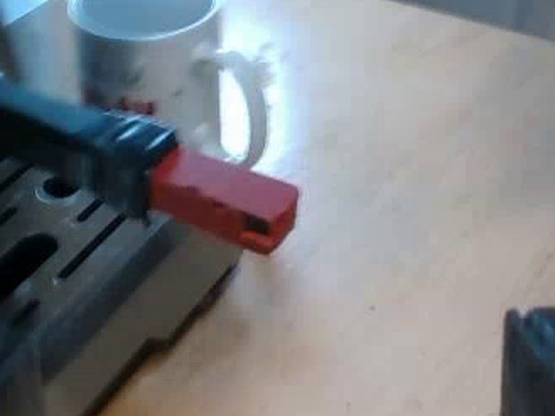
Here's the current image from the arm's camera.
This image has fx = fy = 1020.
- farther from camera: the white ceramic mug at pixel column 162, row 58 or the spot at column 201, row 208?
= white ceramic mug at pixel column 162, row 58
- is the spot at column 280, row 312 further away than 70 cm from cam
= nope
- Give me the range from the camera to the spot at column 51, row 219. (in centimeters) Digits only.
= 45.8
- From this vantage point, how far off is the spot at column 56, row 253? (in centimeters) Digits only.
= 44.1
